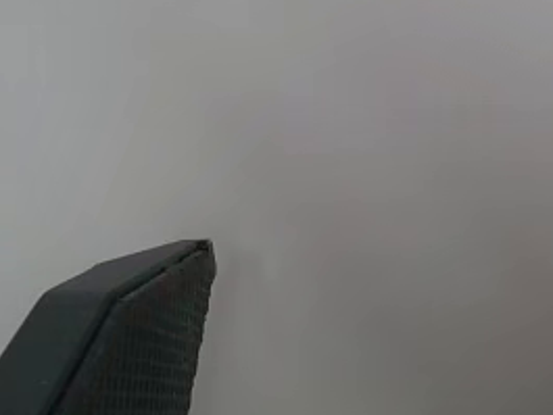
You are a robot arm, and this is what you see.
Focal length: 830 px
[request] dist the point at (65, 393) to the point at (215, 340)?
A: 0.04 meters
B: 0.02 meters
C: 0.01 meters
[reply] A
[request] dist the point at (101, 391) to the point at (199, 190)?
A: 0.06 meters
B: 0.10 meters
[reply] A
[request] dist the point at (351, 374) to the point at (506, 182)?
A: 0.03 meters
B: 0.06 meters
[reply] A
